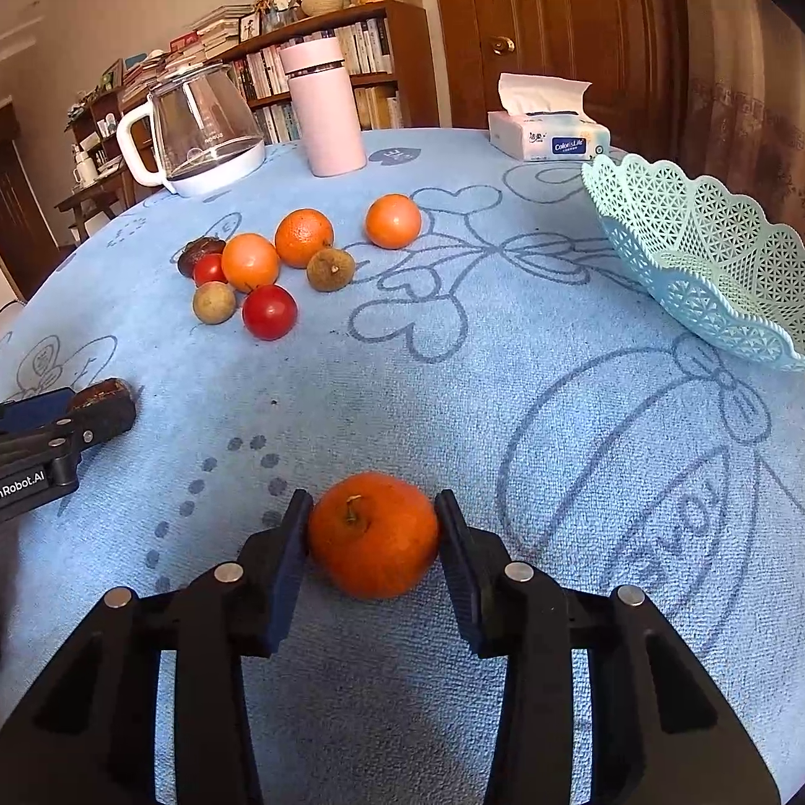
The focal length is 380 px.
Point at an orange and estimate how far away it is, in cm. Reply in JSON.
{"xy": [373, 529], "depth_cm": 9.4}
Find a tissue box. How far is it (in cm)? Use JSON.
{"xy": [545, 121], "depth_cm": 29.7}
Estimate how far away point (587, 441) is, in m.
0.13
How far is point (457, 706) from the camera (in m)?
0.08
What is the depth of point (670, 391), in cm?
13.7
